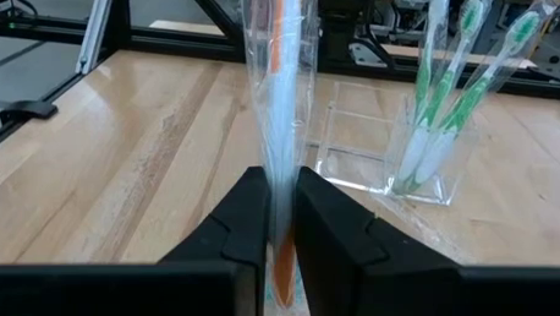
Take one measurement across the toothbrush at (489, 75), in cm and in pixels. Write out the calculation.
True size ≈ 17.1 cm
Opposite edges: (414, 179), (536, 12)
Apparent size = √((536 - 414)² + (179 - 12)²) = 207 px
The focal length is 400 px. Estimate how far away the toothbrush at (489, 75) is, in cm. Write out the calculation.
Distance from the camera = focal length × true size / apparent size = 400 × 17.1 / 207 = 33.0 cm
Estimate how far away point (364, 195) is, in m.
0.368
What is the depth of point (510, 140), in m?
0.475
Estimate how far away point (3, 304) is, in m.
0.036
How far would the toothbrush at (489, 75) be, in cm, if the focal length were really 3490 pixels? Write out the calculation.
Distance from the camera = focal length × true size / apparent size = 3490 × 17.1 / 207 = 288.3 cm
